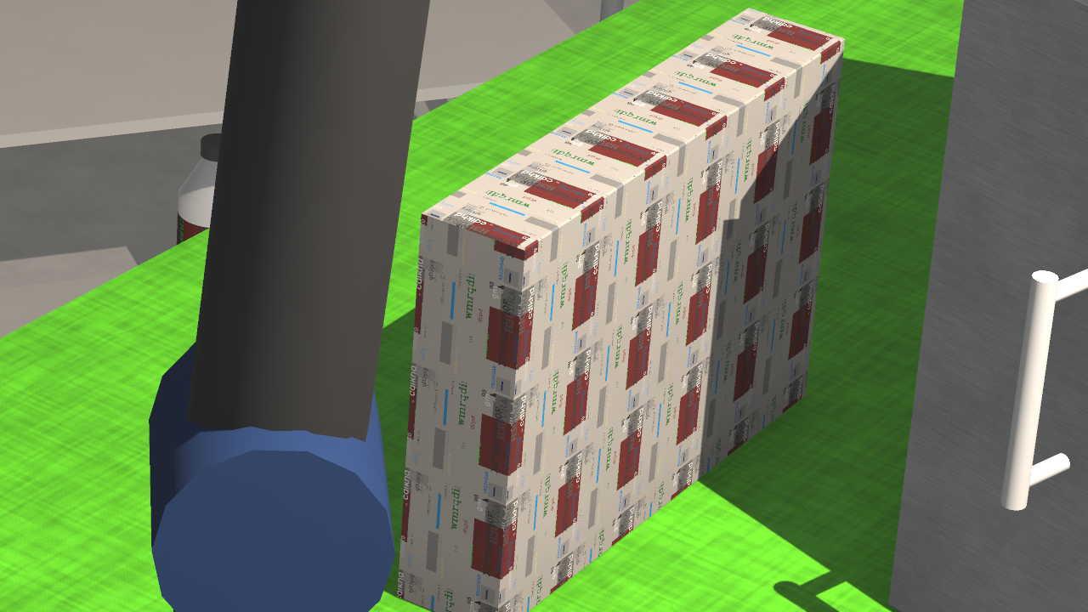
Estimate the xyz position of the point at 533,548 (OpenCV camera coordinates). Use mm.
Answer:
(-5, 107, 1936)

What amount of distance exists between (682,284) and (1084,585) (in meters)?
0.237

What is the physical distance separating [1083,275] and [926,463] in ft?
0.489

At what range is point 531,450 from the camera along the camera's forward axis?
6.247 ft

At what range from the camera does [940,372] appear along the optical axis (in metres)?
1.906

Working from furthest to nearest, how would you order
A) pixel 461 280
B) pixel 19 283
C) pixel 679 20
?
pixel 19 283, pixel 679 20, pixel 461 280

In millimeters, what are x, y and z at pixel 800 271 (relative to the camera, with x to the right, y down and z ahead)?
(122, -16, 2091)

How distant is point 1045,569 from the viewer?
6.209 feet

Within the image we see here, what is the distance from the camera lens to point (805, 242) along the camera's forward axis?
208.5cm

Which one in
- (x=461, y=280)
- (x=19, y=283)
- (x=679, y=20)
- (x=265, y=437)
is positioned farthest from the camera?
(x=19, y=283)

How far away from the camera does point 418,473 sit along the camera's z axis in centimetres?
192.0

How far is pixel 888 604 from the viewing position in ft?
6.491

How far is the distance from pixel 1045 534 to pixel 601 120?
0.892 feet

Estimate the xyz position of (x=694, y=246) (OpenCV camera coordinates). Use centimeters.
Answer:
(6.8, -2.7, 198.0)

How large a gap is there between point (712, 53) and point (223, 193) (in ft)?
1.443

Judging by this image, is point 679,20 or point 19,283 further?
point 19,283

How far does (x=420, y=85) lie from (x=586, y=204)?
1.773 metres

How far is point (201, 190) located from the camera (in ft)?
12.596

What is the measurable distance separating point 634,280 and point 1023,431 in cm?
20.4

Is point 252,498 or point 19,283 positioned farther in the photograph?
point 19,283

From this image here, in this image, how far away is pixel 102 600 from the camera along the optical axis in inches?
76.22

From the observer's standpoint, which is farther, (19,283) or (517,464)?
(19,283)

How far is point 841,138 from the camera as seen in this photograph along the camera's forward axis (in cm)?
240.2
